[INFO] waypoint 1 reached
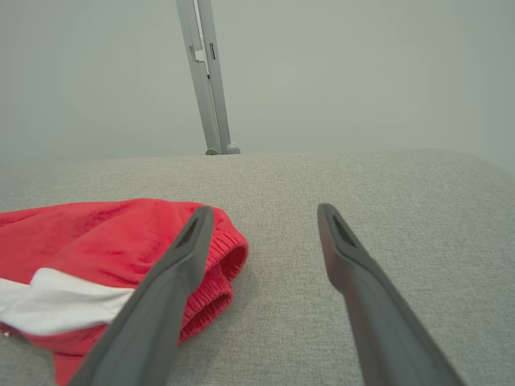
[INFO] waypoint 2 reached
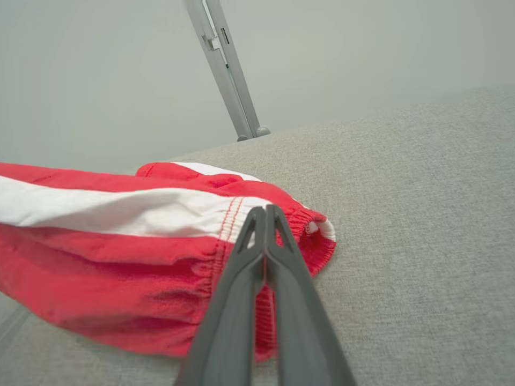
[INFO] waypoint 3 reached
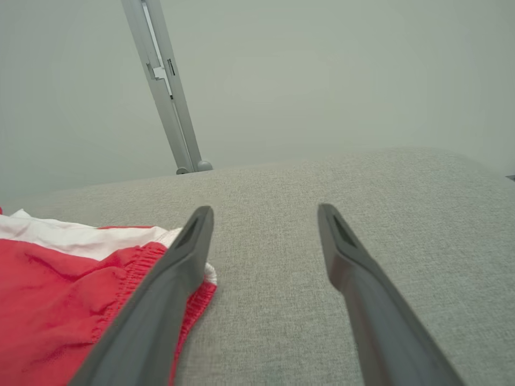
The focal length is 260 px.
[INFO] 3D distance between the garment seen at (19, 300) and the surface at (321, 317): 23.9 cm
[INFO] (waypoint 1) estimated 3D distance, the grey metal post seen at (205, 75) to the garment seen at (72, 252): 60.5 cm
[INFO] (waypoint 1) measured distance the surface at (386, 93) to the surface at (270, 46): 30.9 cm
